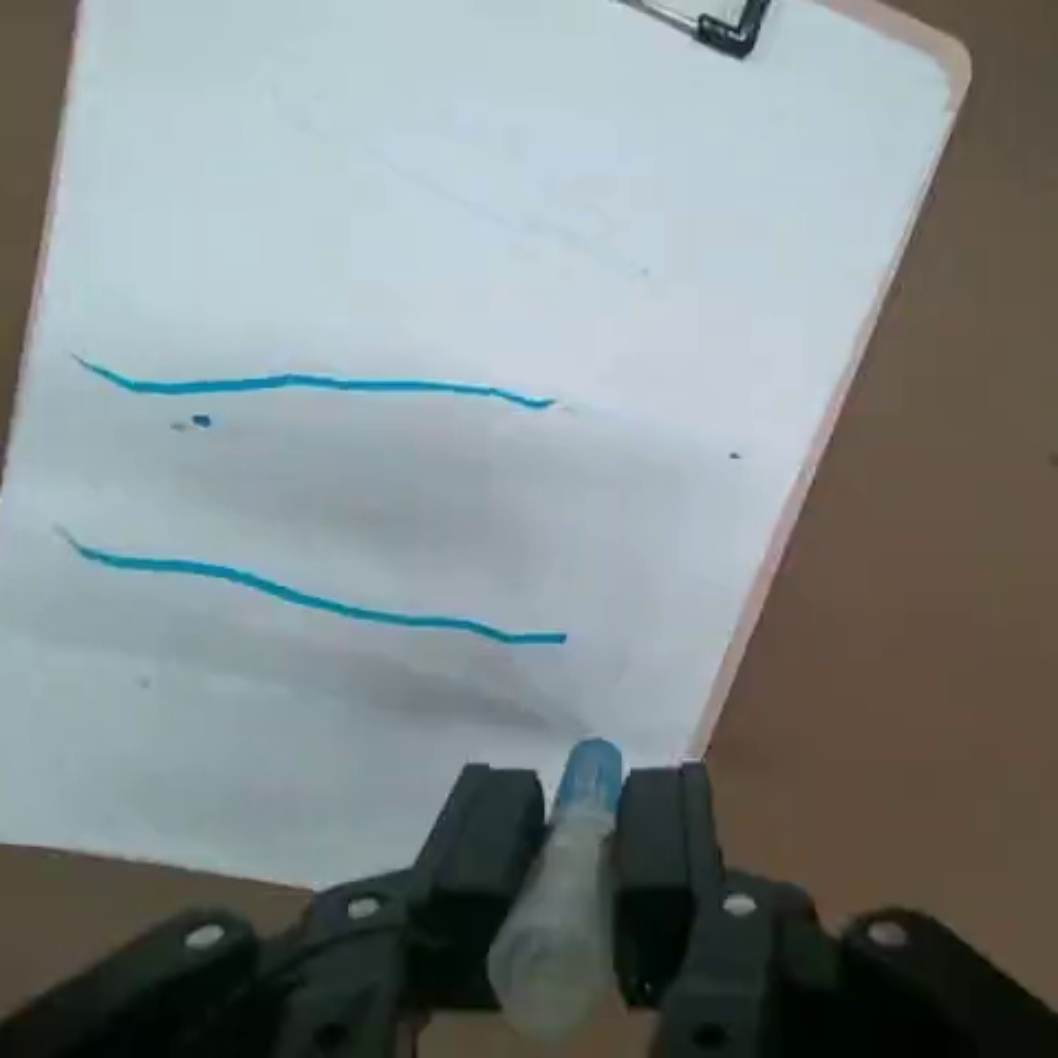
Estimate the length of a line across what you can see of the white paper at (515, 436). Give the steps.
True span ≈ 22.2 cm
Edge pixels: (24, 349), (808, 488)
Span in pixels = √((808 − 24)² + (488 − 349)²) = 796 px
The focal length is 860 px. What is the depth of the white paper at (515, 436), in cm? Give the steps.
Distance = focal length × true span / span in pixels = 860 × 22.2 / 796 = 24.0 cm
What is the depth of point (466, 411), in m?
0.244
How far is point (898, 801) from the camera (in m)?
0.315
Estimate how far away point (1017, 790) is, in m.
0.324
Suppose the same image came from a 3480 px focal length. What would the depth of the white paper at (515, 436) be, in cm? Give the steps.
Distance = focal length × true span / span in pixels = 3480 × 22.2 / 796 = 97.1 cm
